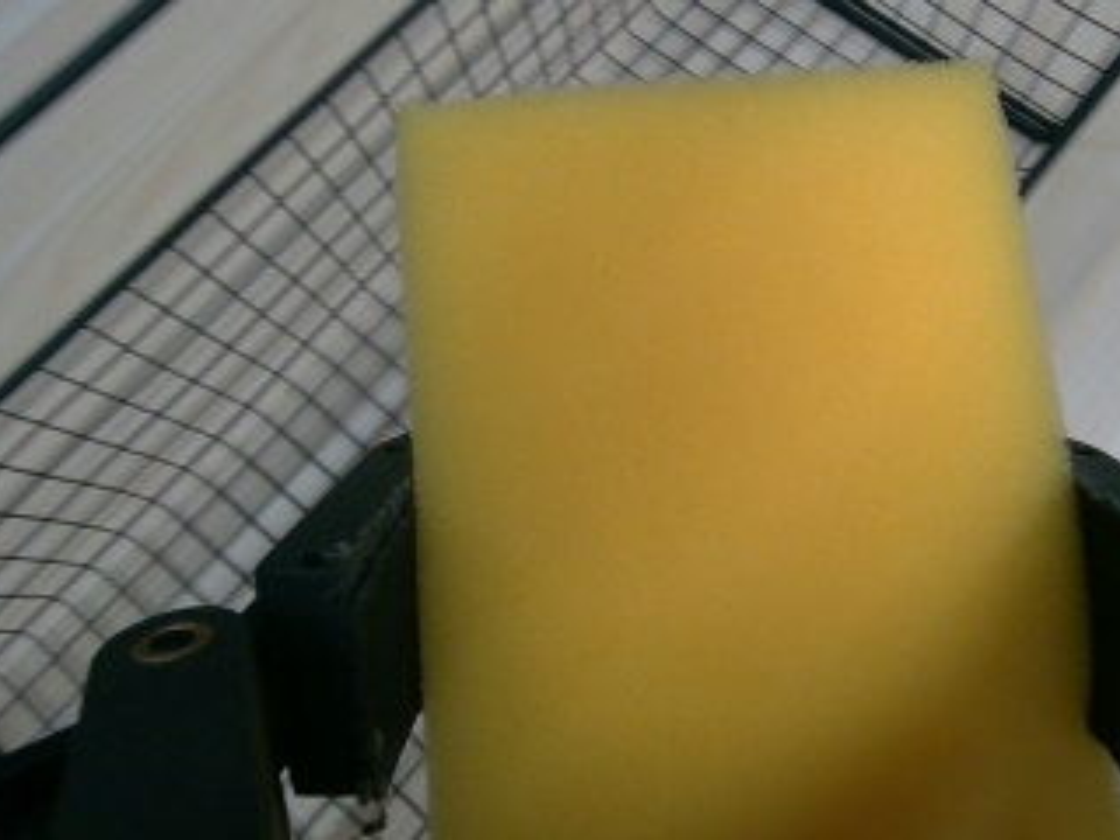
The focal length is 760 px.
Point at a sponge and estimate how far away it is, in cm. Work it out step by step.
Position in the image: (726, 460)
Endpoints: (419, 487), (1066, 450)
Span in pixels = √((1066 - 419)² + (487 - 450)²) = 648 px
Physical span ≈ 6.9 cm
Distance = focal length × physical span / span in pixels = 760 × 6.9 / 648 = 8.1 cm
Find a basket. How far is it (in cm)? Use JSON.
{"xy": [145, 369], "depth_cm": 24.4}
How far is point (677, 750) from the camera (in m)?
0.073
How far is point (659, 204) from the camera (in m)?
0.079
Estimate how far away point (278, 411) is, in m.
0.241
